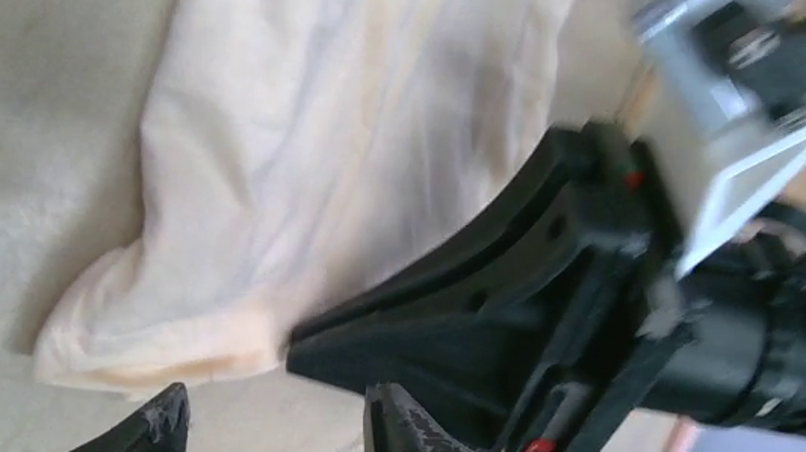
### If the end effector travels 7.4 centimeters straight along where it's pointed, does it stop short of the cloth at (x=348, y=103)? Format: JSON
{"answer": true}

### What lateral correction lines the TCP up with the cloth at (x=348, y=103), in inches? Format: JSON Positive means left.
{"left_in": -0.6}

